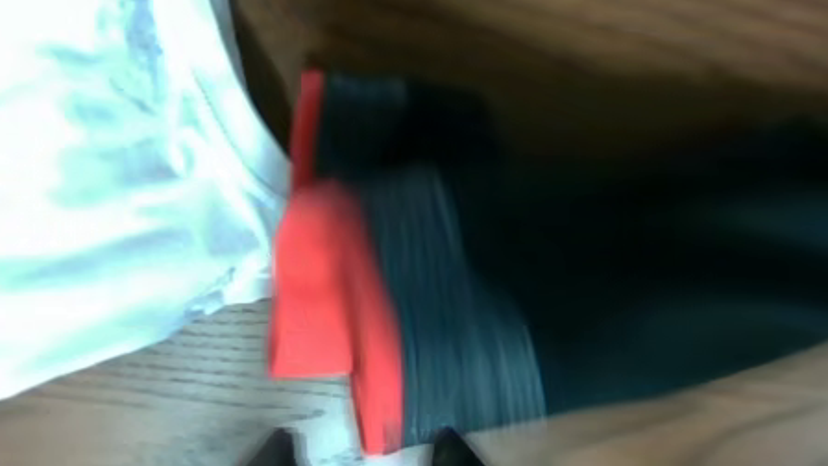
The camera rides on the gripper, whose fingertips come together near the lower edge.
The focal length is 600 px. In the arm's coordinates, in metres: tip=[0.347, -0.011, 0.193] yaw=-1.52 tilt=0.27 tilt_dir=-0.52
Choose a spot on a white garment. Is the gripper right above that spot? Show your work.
White garment: pixel (30, 163)
Going straight down, the gripper lands at: (299, 217)
Gap right in the picture ≈ -0.094 m
Gap up in the picture ≈ 0.034 m
Picture right, in the arm's axes = (cos(yaw), sin(yaw)) = (cos(-1.52), sin(-1.52)) = (0.051, -0.999)
Picture up, in the arm's axes = (-sin(yaw), cos(yaw)) = (0.999, 0.051)
Move = gap right × picture right + gap up × picture up = -0.094 × (0.051, -0.999) + 0.034 × (0.999, 0.051) = (0.029, 0.096) m
Goal = tip + move = (0.347, -0.011) + (0.029, 0.096) = (0.376, 0.085) m
Length of the move = √(0.029² + 0.096²) = 0.100 m
Lined up (within 0.02 m)? 0.100 ≥ 0.02, so no
